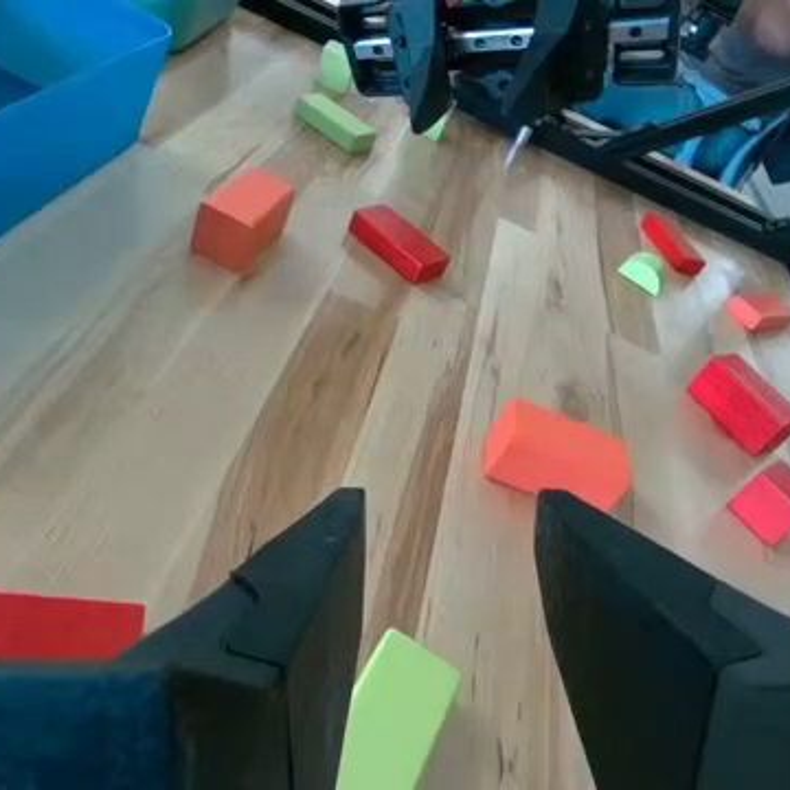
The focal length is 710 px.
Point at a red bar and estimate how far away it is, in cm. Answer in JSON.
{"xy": [380, 229], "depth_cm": 43.7}
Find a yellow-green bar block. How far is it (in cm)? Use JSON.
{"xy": [644, 271], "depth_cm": 56.4}
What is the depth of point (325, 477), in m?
0.300
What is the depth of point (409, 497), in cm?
30.9
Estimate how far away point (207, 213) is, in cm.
36.6
